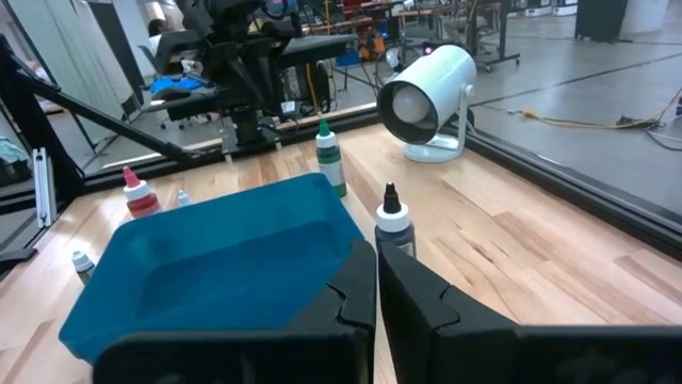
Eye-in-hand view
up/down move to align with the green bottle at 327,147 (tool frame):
down: 5.5 cm
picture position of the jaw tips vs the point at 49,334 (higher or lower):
higher
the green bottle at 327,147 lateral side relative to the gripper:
left
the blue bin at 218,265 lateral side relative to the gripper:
left
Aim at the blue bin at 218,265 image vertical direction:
down
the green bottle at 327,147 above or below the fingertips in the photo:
above
